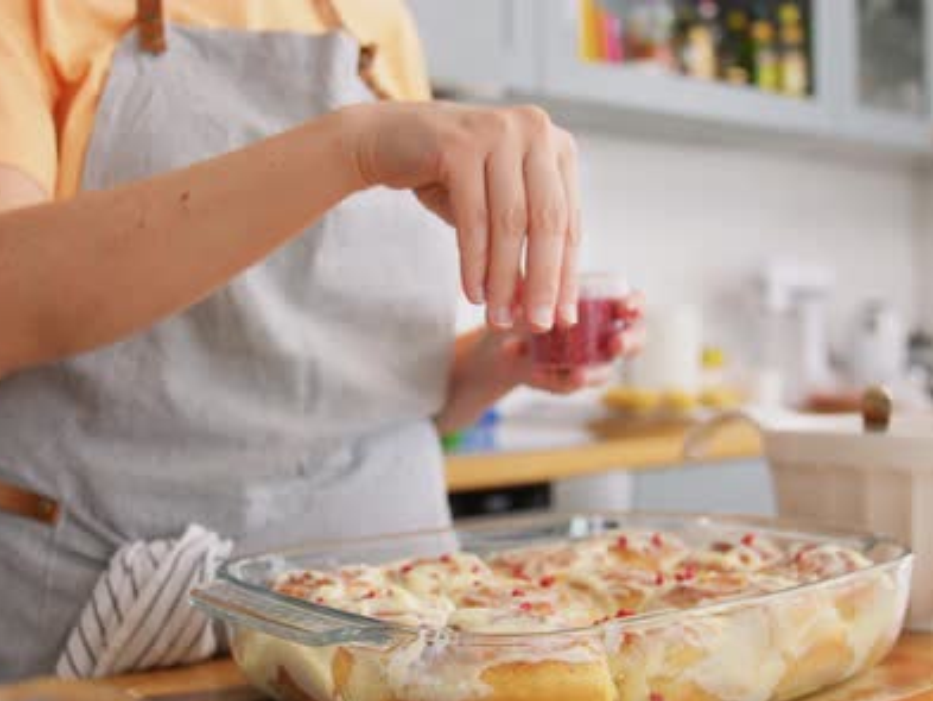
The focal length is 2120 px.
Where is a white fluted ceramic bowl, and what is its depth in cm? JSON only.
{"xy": [931, 497], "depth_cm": 127.6}
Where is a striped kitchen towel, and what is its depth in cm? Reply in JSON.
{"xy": [146, 609], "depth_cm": 124.0}
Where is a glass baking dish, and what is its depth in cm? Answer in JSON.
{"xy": [556, 664], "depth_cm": 98.8}
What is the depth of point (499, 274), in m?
1.10
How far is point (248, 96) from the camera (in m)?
1.40
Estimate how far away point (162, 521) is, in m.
1.32
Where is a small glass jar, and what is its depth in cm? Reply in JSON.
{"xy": [589, 324], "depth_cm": 135.5}
